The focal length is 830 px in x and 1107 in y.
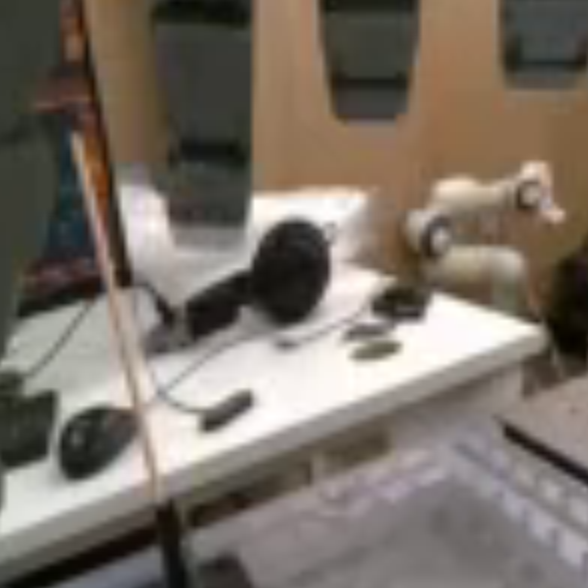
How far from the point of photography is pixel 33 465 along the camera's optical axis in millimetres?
840

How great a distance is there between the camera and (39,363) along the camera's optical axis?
45.77 inches

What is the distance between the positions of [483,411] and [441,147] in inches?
85.57

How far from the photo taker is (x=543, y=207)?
2849 mm

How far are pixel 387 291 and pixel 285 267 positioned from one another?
0.445 ft

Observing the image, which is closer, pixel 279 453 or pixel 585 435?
pixel 585 435

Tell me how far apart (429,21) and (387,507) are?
8.586 feet

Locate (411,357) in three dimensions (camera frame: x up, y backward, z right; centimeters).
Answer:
(-5.2, -88.2, 12.6)

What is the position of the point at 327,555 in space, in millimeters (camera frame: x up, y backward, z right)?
(-103, -421, 17)

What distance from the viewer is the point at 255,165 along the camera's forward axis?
2.659 metres

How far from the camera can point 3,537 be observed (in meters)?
0.708

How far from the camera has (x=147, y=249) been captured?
1128 mm

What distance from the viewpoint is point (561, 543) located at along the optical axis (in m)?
0.380

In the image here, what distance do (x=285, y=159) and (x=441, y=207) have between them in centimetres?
52.2

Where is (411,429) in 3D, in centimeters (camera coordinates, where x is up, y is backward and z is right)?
(-10.9, -86.5, 12.4)

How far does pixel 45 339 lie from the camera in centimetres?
123.7

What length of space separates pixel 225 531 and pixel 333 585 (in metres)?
0.097

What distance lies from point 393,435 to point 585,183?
8.612 ft

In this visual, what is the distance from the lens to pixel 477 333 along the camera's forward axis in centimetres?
90.8
